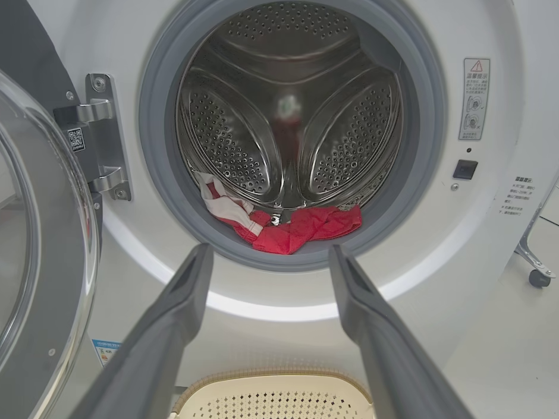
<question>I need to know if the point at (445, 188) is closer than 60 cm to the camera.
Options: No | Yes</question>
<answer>Yes</answer>
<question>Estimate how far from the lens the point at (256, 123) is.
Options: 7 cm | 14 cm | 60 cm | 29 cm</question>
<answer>60 cm</answer>
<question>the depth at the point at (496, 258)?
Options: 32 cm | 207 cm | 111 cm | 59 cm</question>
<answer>32 cm</answer>
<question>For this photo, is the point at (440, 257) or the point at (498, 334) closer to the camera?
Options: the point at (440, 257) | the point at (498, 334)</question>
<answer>the point at (440, 257)</answer>
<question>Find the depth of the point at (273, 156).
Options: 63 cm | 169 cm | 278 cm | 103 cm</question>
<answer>63 cm</answer>
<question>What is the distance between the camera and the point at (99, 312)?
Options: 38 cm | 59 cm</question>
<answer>38 cm</answer>
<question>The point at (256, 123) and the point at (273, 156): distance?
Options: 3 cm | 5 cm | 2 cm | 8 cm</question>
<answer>8 cm</answer>
